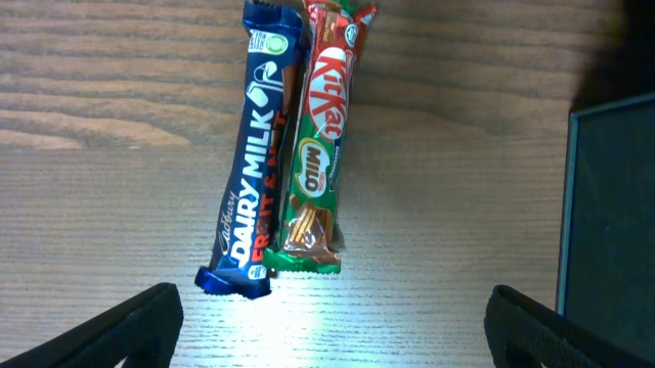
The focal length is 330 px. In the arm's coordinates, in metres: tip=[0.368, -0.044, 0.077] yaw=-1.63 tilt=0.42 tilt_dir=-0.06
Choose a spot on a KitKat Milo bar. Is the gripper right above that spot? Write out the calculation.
KitKat Milo bar: at (301, 251)
Spot straight below the gripper: (327, 249)
Gap right in the picture ≈ -0.013 m
Gap up in the picture ≈ -0.002 m
Picture right, in the arm's axes = (cos(yaw), sin(yaw)) = (cos(-1.63), sin(-1.63)) = (-0.059, -0.998)
Picture up, in the arm's axes = (-sin(yaw), cos(yaw)) = (0.998, -0.059)
Move = gap right · picture right + gap up · picture up = -0.013 · (-0.059, -0.998) + (-0.002) · (0.998, -0.059) = (-0.001, 0.013) m
Goal = tip + move = (0.368, -0.044) + (-0.001, 0.013) = (0.367, -0.031) m
Distance to move = √((-0.001)² + 0.013²) = 0.013 m
Lined up (within 0.02 m)? 0.013 < 0.02, so yes
